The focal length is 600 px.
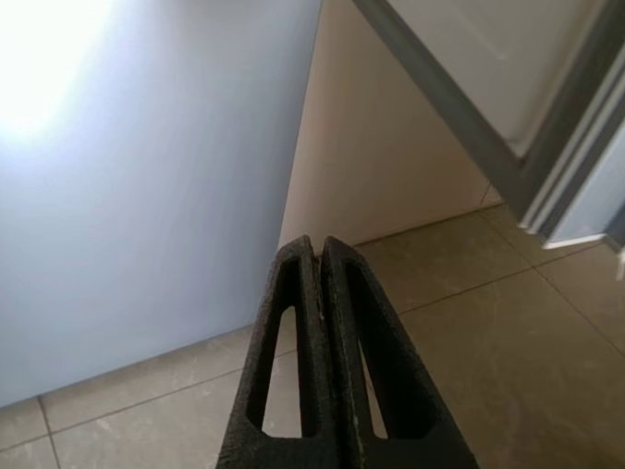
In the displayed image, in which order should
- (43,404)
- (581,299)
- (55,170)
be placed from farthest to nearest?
(581,299) > (43,404) > (55,170)

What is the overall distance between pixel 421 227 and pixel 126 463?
0.936 meters

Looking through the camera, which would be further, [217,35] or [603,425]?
[603,425]

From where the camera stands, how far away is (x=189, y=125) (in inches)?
33.05

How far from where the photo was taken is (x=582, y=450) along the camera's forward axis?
1207mm

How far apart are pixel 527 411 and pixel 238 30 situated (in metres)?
0.946

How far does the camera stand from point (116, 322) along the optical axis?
1.023 meters

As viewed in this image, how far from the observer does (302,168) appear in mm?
1133

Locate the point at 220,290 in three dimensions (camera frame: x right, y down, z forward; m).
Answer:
(-0.175, 0.105, 1.114)

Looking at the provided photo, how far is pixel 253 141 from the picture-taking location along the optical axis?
0.921 meters

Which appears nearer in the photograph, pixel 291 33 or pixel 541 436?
pixel 291 33

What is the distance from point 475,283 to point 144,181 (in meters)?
0.908

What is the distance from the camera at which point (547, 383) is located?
51.57 inches

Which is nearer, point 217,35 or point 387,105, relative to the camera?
point 217,35

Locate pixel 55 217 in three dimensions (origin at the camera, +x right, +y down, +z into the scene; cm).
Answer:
(-36.1, -2.4, 82.0)

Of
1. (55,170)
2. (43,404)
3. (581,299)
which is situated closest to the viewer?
(55,170)

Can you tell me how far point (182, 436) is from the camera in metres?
1.074

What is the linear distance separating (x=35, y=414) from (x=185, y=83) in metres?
0.677

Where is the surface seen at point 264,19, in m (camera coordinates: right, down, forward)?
(-0.065, -0.278, 0.797)

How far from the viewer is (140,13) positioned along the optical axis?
2.303 ft

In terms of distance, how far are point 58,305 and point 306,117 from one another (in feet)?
1.700

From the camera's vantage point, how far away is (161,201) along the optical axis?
900mm

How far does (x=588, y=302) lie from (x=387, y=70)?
32.28 inches
